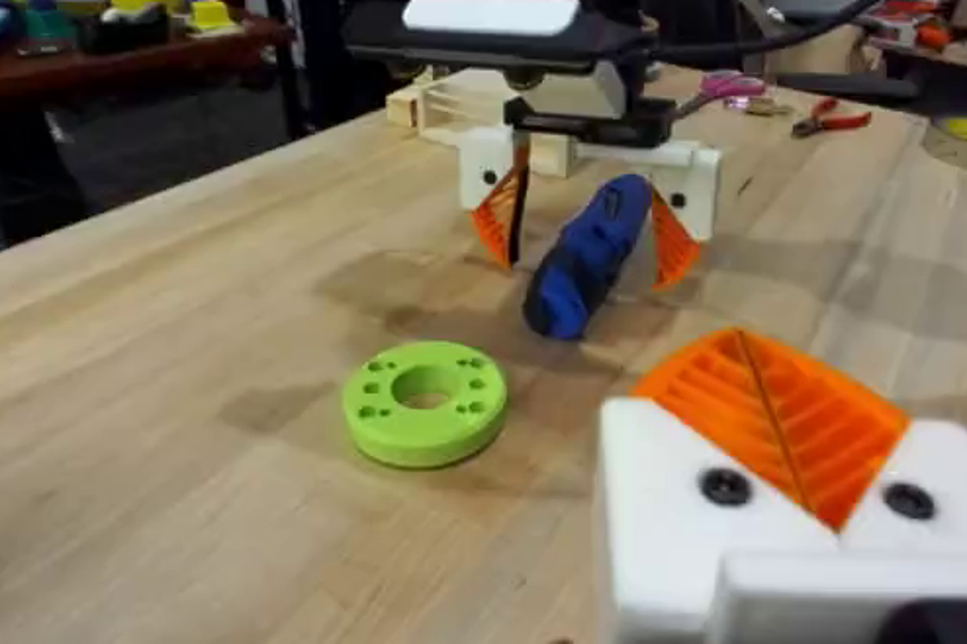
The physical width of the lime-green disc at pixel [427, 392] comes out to 0.085 meters.
